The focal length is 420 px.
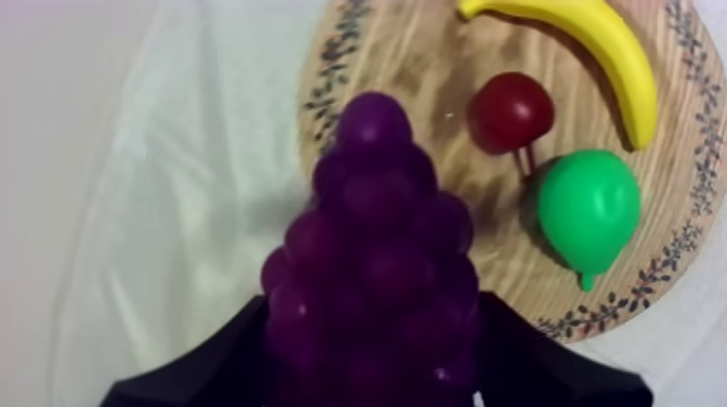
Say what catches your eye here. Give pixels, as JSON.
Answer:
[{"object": "grapes", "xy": [373, 249]}]

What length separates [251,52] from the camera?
1.066 feet

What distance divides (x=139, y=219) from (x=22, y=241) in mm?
250

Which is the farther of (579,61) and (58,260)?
(58,260)

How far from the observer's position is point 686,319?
0.251 metres

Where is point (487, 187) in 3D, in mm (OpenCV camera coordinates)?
(87, -14, 286)

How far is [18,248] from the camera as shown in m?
0.436

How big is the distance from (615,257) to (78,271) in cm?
54.0

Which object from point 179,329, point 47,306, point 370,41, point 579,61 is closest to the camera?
point 579,61

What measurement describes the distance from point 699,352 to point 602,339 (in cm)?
10.0

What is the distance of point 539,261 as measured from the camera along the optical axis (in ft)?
0.923

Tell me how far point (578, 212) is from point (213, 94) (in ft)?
0.982

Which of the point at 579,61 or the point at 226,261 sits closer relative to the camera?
the point at 579,61

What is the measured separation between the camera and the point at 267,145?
33.0 centimetres

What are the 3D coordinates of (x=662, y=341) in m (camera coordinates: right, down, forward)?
(0.240, 0.108, 0.259)

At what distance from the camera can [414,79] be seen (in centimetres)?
28.7

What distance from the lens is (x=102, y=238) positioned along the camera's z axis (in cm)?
40.0

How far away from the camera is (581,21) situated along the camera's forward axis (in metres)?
0.232
